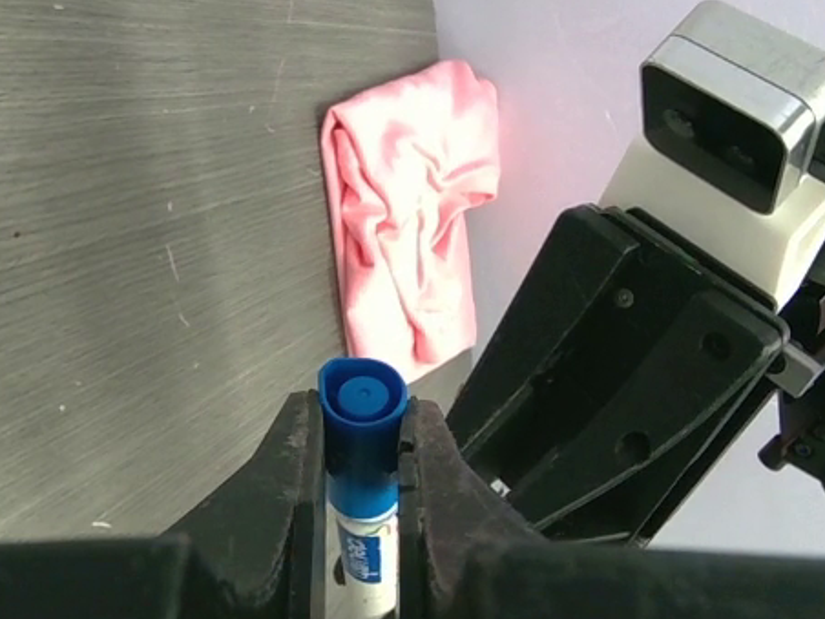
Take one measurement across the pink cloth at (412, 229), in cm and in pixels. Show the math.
Real size: about 21.2 cm
Opposite edges: (408, 76), (417, 377)
Apparent size = sqrt((417 - 408)^2 + (377 - 76)^2) = 301 px
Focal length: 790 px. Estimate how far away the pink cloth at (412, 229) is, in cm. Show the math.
Distance = focal length * real size / apparent size = 790 * 21.2 / 301 = 55.6 cm
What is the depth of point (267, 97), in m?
0.418
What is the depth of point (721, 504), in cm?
70.2
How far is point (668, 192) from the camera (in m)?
0.221
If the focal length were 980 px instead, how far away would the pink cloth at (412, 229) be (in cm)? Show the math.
Distance = focal length * real size / apparent size = 980 * 21.2 / 301 = 69.0 cm
